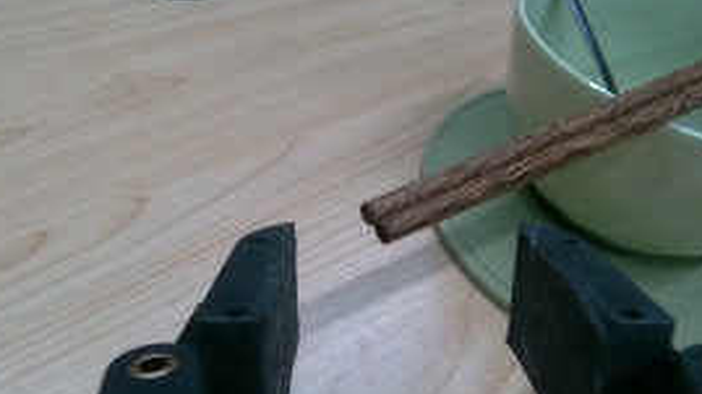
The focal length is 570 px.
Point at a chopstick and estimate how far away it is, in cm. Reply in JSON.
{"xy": [437, 197], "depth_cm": 13.1}
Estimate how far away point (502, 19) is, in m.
0.328
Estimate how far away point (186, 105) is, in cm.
24.0
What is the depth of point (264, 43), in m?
0.281
